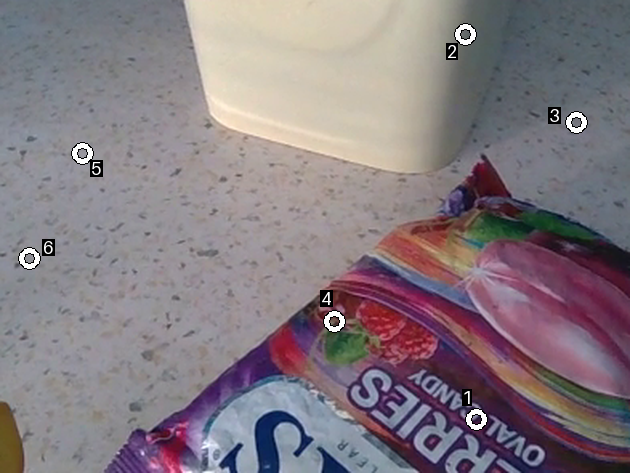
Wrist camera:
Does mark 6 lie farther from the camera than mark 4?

Yes.

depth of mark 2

About 8 inches.

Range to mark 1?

About 6 inches.

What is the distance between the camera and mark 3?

About 11 inches.

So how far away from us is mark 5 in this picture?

About 11 inches.

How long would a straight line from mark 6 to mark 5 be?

About 2 inches.

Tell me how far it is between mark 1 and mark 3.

About 7 inches.

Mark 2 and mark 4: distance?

About 4 inches.

